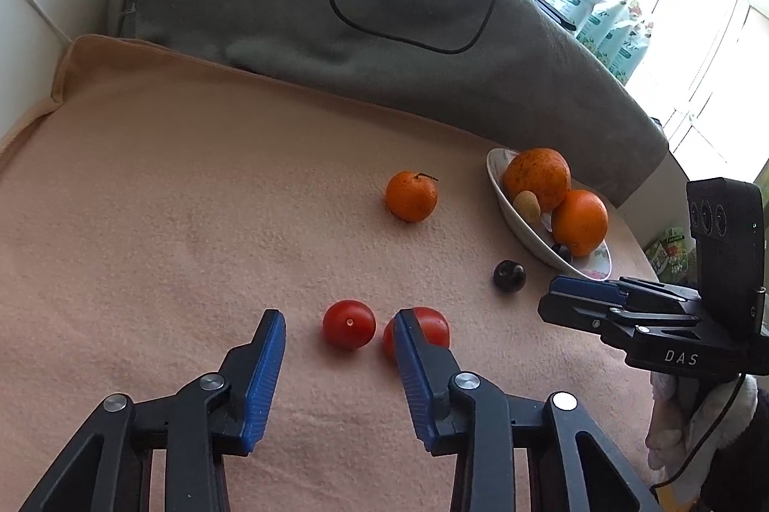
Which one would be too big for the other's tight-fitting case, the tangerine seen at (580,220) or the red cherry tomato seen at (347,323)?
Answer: the tangerine
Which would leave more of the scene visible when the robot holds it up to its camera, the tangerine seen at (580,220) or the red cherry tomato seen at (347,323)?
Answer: the red cherry tomato
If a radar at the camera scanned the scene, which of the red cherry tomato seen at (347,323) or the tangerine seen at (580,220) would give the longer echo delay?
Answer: the tangerine
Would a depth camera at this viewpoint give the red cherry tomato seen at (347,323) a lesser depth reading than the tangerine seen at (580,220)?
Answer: yes
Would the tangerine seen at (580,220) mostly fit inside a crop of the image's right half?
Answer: yes
